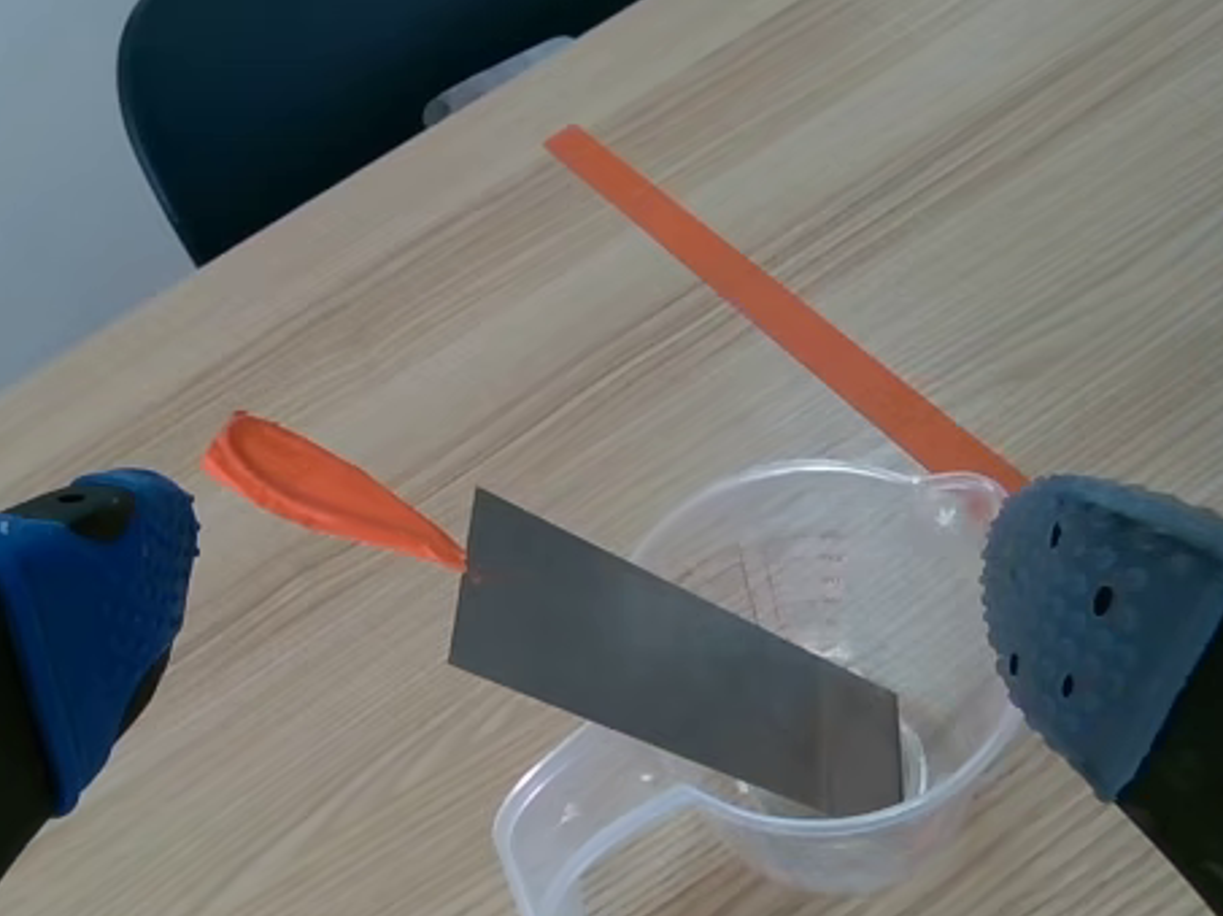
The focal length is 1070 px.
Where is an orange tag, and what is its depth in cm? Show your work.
Position in the image: (328, 485)
Opposite edges: (214, 439), (463, 563)
Span in pixels = √((463 − 214)² + (563 − 439)²) = 278 px
Actual span ≈ 5.7 cm
Distance from the camera = focal length × actual span ÷ span in pixels = 1070 × 5.7 ÷ 278 = 21.9 cm
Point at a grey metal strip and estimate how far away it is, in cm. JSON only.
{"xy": [670, 676], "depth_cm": 25.2}
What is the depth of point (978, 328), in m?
0.378
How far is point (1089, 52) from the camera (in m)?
0.441
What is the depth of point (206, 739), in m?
0.376
